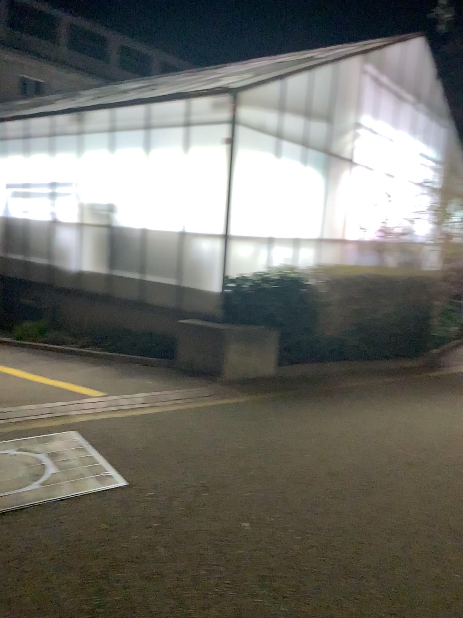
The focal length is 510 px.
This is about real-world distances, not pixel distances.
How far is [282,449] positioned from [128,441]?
4.30 ft

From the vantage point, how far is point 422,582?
2.74 m

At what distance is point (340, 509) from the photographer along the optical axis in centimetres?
344

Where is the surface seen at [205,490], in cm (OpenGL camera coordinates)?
(-18, -131, -357)

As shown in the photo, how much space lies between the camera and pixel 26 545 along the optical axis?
2.76 meters

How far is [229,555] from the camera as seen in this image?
2828 millimetres

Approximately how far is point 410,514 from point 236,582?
4.77ft

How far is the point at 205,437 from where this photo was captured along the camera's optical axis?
14.9ft

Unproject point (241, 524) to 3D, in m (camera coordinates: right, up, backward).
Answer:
(0.07, -1.37, -3.16)

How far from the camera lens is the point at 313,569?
277 cm

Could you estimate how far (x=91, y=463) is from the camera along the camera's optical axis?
3758 millimetres

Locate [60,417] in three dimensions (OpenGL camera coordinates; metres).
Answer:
(-1.48, -1.00, -4.45)

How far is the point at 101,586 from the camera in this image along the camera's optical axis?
2.49 m

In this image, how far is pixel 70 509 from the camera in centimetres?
315
